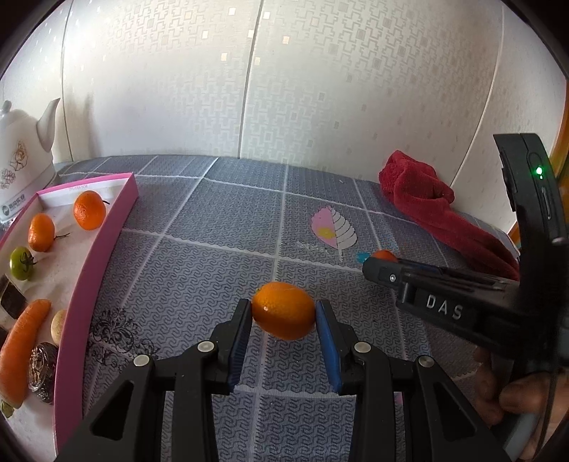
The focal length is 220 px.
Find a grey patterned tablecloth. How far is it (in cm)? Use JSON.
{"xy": [221, 249], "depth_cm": 17.7}
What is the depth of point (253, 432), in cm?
8.7
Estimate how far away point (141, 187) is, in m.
0.222
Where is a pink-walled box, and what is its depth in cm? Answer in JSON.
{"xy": [103, 245], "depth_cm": 13.3}
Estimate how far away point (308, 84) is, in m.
0.232
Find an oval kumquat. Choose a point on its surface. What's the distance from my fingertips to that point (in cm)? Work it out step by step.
Where the fingertips would meet: pixel (282, 304), depth ~ 13.1 cm
Oval kumquat: pixel (283, 310), depth ~ 11.2 cm
Ahead = object depth - fingertip depth = 11.2 - 13.1 = -1.9 cm
Right of the fingertips ~ 0.1 cm
Down from the fingertips ~ -0.2 cm
Distance = sqrt(ahead**2 + right**2 + down**2) = sqrt((-1.9)**2 + 0.1**2 + (-0.2)**2) = 1.9 cm
